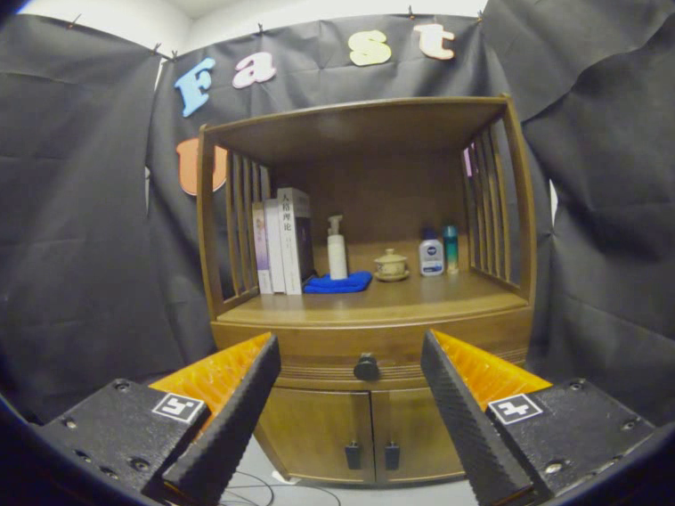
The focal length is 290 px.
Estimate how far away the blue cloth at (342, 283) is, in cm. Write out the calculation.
True size ≈ 15.3 cm
Endpoints: (303, 288), (370, 280)
Apparent size = √((370 − 303)² + (288 − 280)²) = 67 px
Depth = focal length × true size / apparent size = 290 × 15.3 / 67 = 66.2 cm
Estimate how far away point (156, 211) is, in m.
1.053
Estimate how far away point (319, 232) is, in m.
0.778
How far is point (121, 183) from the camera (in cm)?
88.9
